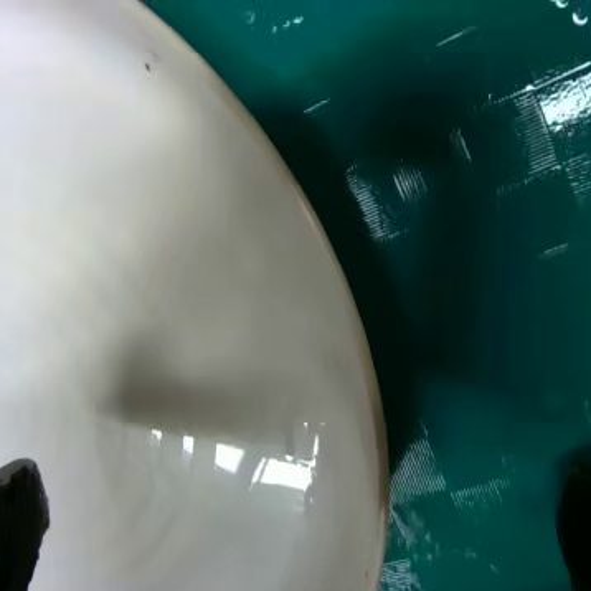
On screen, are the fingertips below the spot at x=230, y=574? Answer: No.
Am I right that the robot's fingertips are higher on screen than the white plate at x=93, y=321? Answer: No.
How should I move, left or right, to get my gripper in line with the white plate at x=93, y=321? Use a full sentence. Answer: The side of the gripper that the white plate at x=93, y=321 is on is the left.
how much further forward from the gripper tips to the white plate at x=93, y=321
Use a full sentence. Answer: The white plate at x=93, y=321 lies ahead of the gripper tips, along the gripper axis, by 28 millimeters.
